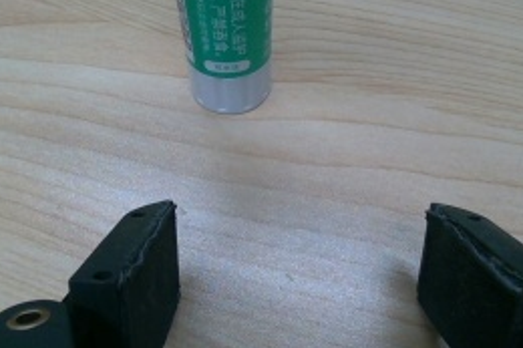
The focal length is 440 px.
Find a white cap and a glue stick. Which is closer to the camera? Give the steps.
White cap: pixel (228, 95), depth ≈ 12.7 cm
Glue stick: pixel (226, 5), depth ≈ 10.2 cm
Compare the depths: 10.2 < 12.7
Closer: glue stick
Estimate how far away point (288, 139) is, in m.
0.129
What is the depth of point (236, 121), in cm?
13.2
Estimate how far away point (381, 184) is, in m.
0.122
